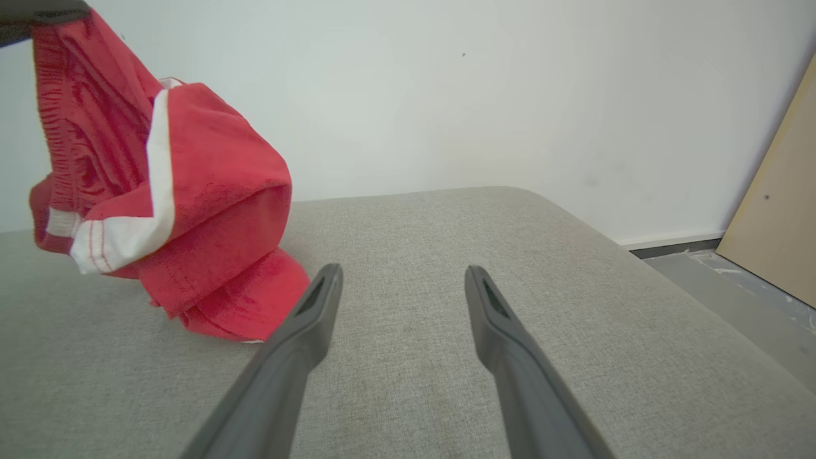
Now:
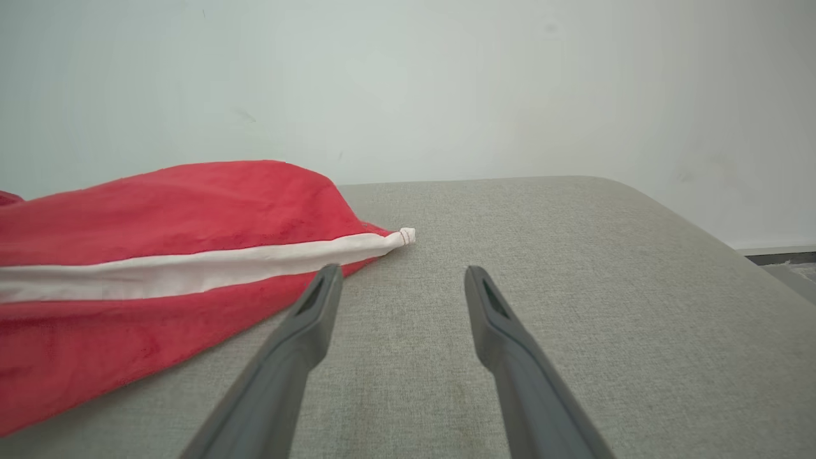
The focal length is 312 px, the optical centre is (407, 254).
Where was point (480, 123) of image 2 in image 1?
[407, 141]
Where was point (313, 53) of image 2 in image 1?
[237, 75]
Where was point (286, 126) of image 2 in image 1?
hidden
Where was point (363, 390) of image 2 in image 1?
hidden
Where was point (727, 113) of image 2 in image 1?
[620, 126]
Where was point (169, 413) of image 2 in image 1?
[82, 436]
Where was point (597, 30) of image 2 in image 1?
[503, 57]
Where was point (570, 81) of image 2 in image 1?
[484, 101]
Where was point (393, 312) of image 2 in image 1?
hidden
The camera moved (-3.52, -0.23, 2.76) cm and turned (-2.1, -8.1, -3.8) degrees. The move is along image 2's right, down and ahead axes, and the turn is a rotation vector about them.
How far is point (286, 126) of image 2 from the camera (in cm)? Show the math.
Same point in image 1: hidden, so can't triangulate
Depth ≈ 58.2 cm
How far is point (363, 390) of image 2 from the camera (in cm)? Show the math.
Same point in image 1: hidden, so can't triangulate
Depth ≈ 17.5 cm
